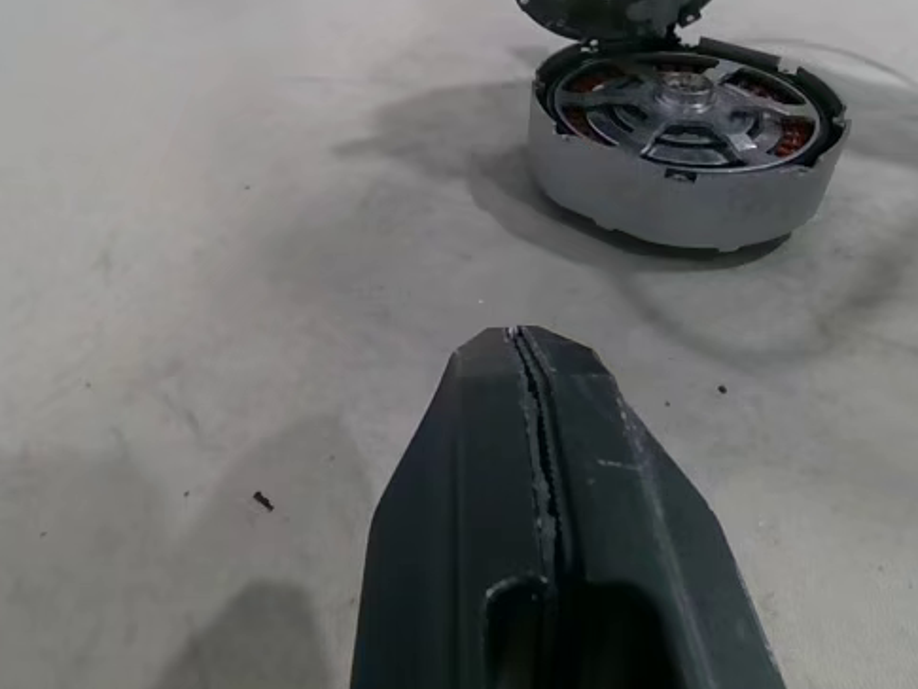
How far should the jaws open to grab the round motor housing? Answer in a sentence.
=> I'd put it at 7.9 centimetres.
